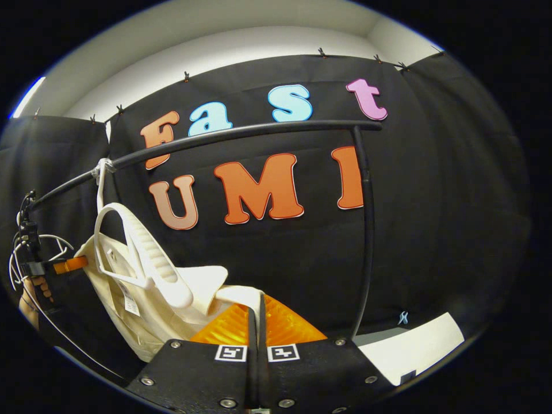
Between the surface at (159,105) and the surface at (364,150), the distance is 1138 mm.
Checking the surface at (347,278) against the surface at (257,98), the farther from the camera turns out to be the surface at (347,278).
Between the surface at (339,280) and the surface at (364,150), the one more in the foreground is the surface at (364,150).
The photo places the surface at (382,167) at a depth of 777 mm.
